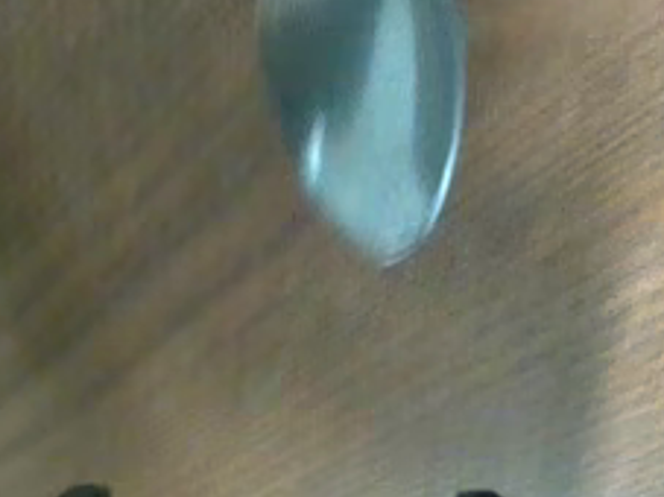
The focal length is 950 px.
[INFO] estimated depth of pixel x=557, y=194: 11 cm
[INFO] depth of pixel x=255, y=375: 14 cm
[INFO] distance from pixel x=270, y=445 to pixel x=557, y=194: 6 cm
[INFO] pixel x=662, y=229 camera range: 10 cm
